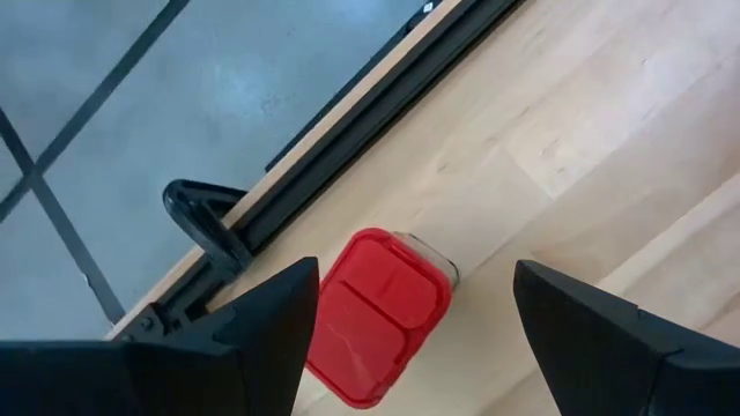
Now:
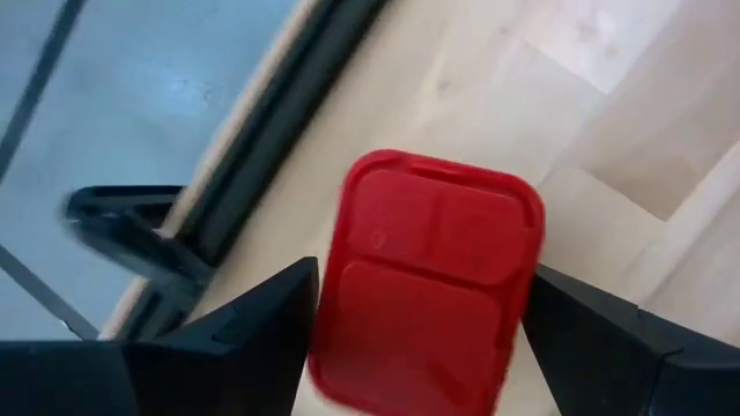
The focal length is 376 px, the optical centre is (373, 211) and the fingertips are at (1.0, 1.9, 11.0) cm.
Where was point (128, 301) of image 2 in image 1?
[185, 264]
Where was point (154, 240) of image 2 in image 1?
[218, 227]
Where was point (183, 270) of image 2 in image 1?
[232, 253]
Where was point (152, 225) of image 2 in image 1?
[217, 216]
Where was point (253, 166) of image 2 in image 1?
[298, 192]
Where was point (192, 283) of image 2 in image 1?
[236, 264]
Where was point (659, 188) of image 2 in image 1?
[578, 272]
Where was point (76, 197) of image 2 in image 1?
[173, 184]
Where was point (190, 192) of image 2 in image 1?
[249, 199]
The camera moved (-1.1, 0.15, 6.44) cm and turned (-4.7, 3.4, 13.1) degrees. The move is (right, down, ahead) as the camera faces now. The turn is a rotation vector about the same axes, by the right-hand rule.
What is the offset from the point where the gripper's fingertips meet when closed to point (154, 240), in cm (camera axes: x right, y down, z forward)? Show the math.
In image 1: (218, 227)
Lens distortion: small
Corrected for the turn = (218, 227) rotated by (4.7, -3.4, -13.1) degrees = (196, 235)
Parallax in x = 196 - 154 = 42 px
Pixels from centre = 196 - 373 = -177 px
Depth = (focal length * move right - pixels from centre * move ahead) / parallax = (376 * (-1.1) - (-177) * 6.44) / 42 = (-413.6 - (-1139.88)) / 42 = 726.28 / 42 = 17.3 cm
Right of the camera = (x - centre x) * depth / focal length = (154 - 373) * 17.3 / 376 = -10.1 cm
Down from the camera = (y - centre y) * depth / focal length = (240 - 211) * 17.3 / 376 = 1.3 cm
From the fingertips = (right, down, depth) - fingertips = (-10.1, 1.3, 17.3) - (1.0, 1.9, 11.0) = (-11.1, -0.6, 6.3) cm
Would the fingertips close on that exact spot? no
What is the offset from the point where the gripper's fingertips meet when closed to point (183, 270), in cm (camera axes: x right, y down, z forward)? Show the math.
In image 1: (232, 253)
Lens distortion: small
Corrected for the turn = (232, 253) rotated by (4.7, -3.4, -13.1) degrees = (218, 257)
Parallax in x = 218 - 183 = 35 px
Pixels from centre = 218 - 373 = -155 px
Depth = (focal length * move right - pixels from centre * move ahead) / parallax = (376 * (-1.1) - (-155) * 6.44) / 35 = (-413.6 - (-998.2)) / 35 = 584.6 / 35 = 16.7 cm
Right of the camera = (x - centre x) * depth / focal length = (183 - 373) * 16.7 / 376 = -8.4 cm
Down from the camera = (y - centre y) * depth / focal length = (270 - 211) * 16.7 / 376 = 2.6 cm
From the fingertips = (right, down, depth) - fingertips = (-8.4, 2.6, 16.7) - (1.0, 1.9, 11.0) = (-9.4, 0.7, 5.7) cm
Would the fingertips close on that exact spot? no
